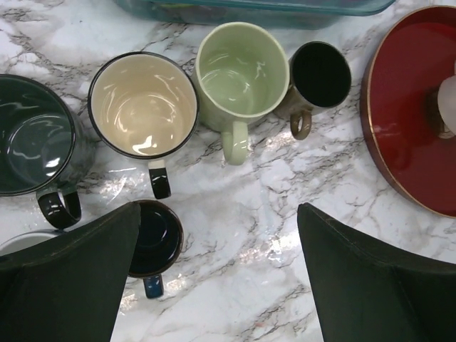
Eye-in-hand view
If this photo were rotated a quarter turn clockwise, which part would the round red lacquered tray at <414, 58> end up in, top or bottom? bottom
Would tapping the round red lacquered tray at <414, 58> from the left move it closer to the middle of the image? no
